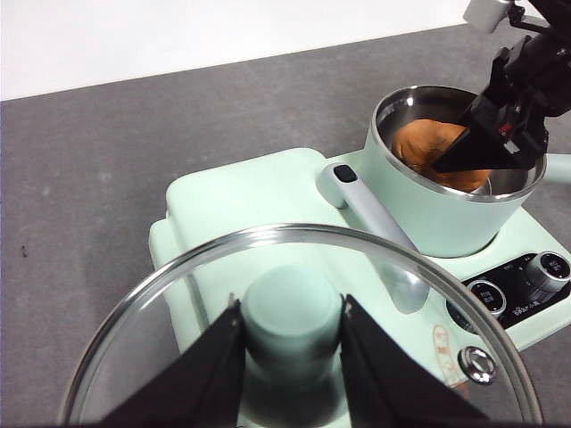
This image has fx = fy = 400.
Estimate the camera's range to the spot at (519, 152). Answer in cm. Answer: 33.6 cm or so.
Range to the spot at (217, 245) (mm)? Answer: 179 mm.
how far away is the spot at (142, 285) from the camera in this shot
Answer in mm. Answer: Maybe 165 mm.
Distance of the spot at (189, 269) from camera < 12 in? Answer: yes
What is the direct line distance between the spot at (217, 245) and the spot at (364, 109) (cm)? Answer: Around 49.9 cm, point to point.
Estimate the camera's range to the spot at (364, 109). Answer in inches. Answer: It's 24.6 in away.
